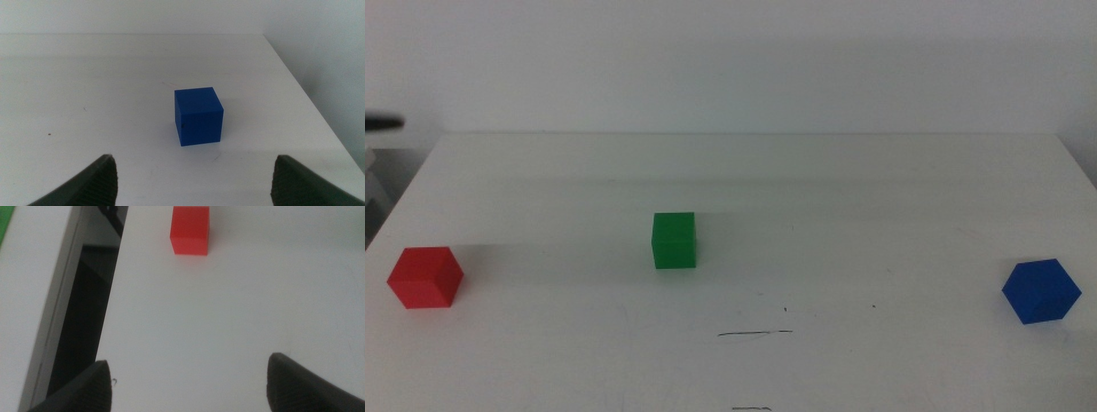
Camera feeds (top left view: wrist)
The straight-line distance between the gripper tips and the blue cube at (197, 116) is 17 cm.
